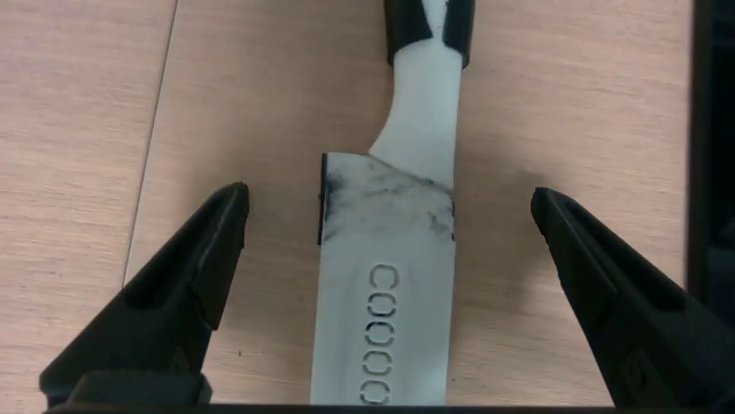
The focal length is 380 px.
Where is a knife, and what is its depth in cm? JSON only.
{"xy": [386, 230], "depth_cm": 11.7}
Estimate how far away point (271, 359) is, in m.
0.143
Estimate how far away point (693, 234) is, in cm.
14.4
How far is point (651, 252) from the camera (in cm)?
14.4
